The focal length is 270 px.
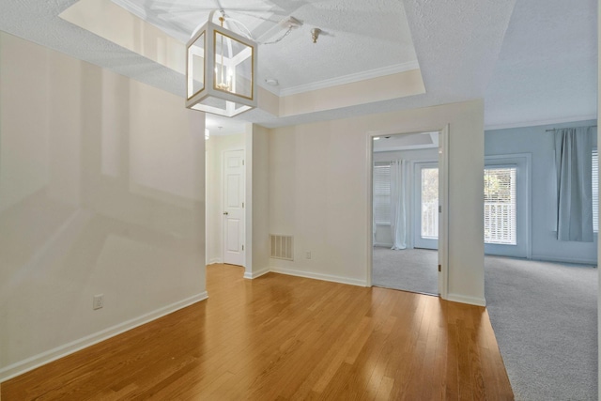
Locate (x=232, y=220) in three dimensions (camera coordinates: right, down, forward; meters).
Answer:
(-1.31, 0.38, 5.24)

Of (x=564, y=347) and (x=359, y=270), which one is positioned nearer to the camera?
(x=564, y=347)

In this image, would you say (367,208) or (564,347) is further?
(367,208)

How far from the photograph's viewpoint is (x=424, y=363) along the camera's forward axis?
2.08 m

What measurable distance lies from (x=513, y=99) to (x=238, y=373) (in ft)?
17.1

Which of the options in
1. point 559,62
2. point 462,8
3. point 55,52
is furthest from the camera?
point 559,62

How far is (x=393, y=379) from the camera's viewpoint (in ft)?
6.24

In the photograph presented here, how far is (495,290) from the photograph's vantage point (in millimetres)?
3756

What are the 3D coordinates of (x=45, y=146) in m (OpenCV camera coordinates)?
(-1.98, -0.42, 2.11)

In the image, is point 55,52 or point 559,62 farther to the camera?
point 559,62

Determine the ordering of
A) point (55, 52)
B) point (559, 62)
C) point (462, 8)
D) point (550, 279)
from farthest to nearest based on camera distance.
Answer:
point (550, 279) → point (559, 62) → point (55, 52) → point (462, 8)

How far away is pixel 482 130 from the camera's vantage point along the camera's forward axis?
3217 mm

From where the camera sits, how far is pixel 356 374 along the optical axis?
1.96 metres

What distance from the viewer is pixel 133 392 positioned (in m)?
1.78

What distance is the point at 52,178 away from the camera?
2.14m

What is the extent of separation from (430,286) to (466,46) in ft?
9.91

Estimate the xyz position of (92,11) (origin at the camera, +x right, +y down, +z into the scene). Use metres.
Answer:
(-1.45, -1.32, 1.90)

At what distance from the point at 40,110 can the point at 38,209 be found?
2.50 feet

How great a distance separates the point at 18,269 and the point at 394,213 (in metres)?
6.61

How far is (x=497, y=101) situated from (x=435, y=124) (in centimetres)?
185

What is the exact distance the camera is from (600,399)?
0.58 meters

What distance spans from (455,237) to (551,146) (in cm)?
389

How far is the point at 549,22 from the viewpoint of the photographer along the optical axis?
232cm
